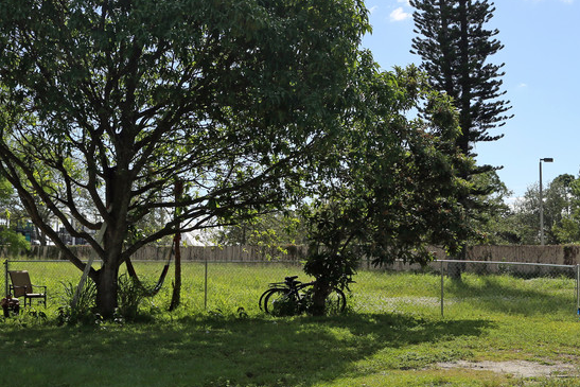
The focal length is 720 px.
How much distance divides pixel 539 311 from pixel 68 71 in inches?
421

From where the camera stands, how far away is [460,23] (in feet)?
98.5

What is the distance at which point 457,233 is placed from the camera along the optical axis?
1524 centimetres

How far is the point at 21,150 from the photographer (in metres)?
15.2

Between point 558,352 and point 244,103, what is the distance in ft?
20.9

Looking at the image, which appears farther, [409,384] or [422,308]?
[422,308]

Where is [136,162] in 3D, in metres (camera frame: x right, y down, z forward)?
(-2.92, -0.57, 13.89)

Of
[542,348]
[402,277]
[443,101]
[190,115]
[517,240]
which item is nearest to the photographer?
[542,348]

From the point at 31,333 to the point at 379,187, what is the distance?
714cm

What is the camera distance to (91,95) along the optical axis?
1209 centimetres

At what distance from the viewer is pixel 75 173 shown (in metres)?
17.4

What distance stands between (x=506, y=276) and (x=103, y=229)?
20450mm

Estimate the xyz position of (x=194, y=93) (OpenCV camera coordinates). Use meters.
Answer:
(-1.62, -1.70, 12.53)

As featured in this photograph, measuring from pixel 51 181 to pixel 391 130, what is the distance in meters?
8.05

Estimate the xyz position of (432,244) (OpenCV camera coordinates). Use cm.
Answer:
(314, 112, 1562)

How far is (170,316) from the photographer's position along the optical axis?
14356mm

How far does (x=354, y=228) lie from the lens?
1502cm

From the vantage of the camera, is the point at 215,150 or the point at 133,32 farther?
the point at 215,150

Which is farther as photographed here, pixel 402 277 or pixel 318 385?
pixel 402 277

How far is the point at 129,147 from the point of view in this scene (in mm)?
13255

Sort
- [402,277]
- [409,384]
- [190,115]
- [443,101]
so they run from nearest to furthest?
[409,384]
[190,115]
[443,101]
[402,277]

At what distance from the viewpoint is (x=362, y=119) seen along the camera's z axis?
12553 millimetres

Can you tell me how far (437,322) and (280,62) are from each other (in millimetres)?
5835
